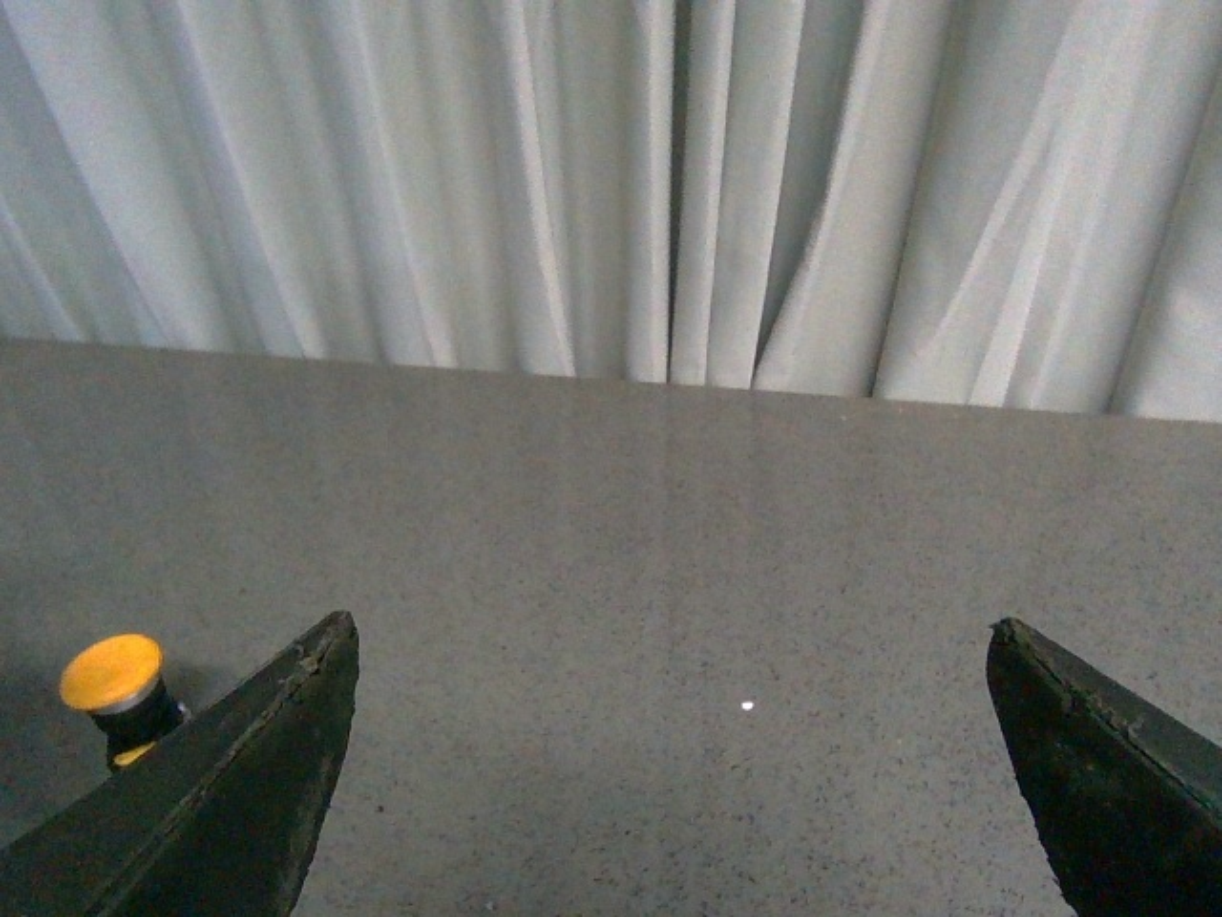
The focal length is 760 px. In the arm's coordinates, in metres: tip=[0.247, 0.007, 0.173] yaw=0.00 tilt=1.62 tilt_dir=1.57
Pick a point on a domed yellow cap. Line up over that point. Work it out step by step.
Domed yellow cap: at (117, 667)
Where the gripper would land: below the picture
Error right in the picture ≈ -0.218 m
Error up in the picture ≈ 0.161 m
Picture right, in the arm's axes = (cos(yaw), sin(yaw)) = (cos(0.00), sin(0.00)) = (1.000, 0.000)
Picture up, in the arm's axes = (-sin(yaw), cos(yaw)) = (0.000, 1.000)
Move = error right * picture right + error up * picture up = -0.218 * (1.000, 0.000) + 0.161 * (0.000, 1.000) = (-0.218, 0.161) m
Goal = tip + move = (0.247, 0.007) + (-0.218, 0.161) = (0.029, 0.168) m
Distance to move = sqrt((-0.218)^2 + 0.161^2) = 0.271 m
Lined up before moving (within 0.02 m)? 0.271 >= 0.02, so no
